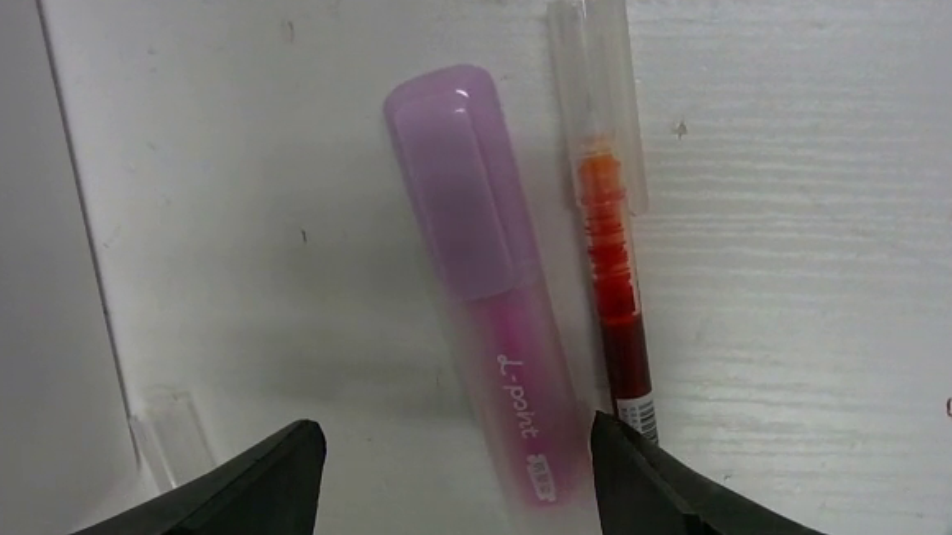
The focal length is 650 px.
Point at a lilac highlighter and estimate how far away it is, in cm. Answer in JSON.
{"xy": [445, 117], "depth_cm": 13.6}
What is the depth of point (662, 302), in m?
0.15
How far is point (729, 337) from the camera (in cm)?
14.7
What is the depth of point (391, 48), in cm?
13.4
